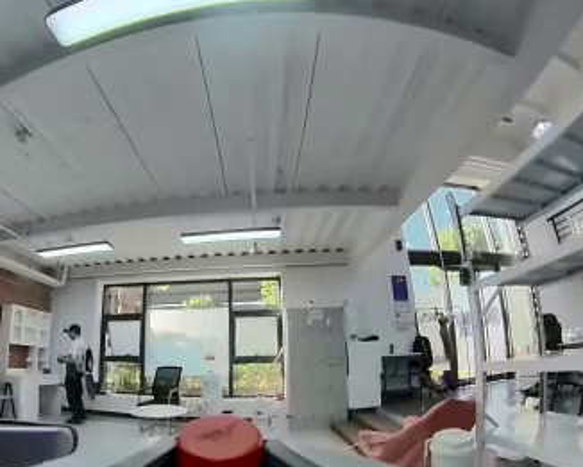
Prompt: Tell me how far into the scene pixel <440, 351> sits, measured from the camera. Roughly is fine. Reply in plain English.
Response: The estimated depth of pixel <440, 351> from the camera is 15 feet.

Prompt: What's the distance to pixel <220, 399> from the camera position? Roughly is fine. Reply in plain English.
Response: In camera coordinates, pixel <220, 399> has a depth of 11 feet.

Prompt: please estimate depth for pixel <124, 301>
Roughly is fine. Reply in plain English.
Response: Along the camera's viewing axis, pixel <124, 301> is 13 feet out.

Prompt: Is pixel <120, 424> further away from the camera than pixel <140, 129>?
Response: Yes.

Prompt: what is distance between pixel <220, 399> and pixel <120, 424>
Roughly is fine. Reply in plain English.
Response: In the real scene, pixel <220, 399> and pixel <120, 424> are separated by 5 feet, point to point.

Prompt: Estimate depth: pixel <25, 328>. Roughly is fine. Reply in plain English.
Response: The photo places pixel <25, 328> at a depth of 9 feet.

